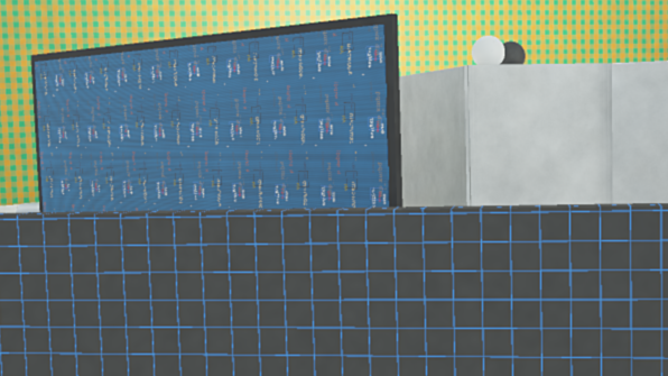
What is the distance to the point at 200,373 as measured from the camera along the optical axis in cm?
66.2

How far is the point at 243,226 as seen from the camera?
0.650 meters

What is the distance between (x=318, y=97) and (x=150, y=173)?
0.879 ft

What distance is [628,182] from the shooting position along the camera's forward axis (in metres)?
1.230

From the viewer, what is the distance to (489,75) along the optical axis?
1202mm

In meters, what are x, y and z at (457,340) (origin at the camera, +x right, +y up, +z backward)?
(0.074, -0.092, -0.628)

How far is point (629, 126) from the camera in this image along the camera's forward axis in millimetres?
1225

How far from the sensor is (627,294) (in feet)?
1.989

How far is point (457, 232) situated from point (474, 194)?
1.931 ft

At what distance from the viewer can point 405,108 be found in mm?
1425

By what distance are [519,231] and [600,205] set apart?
49 mm

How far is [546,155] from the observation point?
1.224 m

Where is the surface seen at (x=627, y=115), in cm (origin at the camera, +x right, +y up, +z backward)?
(34.4, 8.6, -122.5)

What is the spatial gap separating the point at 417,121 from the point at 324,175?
424 mm

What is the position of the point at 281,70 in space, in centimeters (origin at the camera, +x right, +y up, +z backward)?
(-4.9, 11.1, -100.4)

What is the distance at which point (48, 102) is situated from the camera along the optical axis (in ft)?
4.206
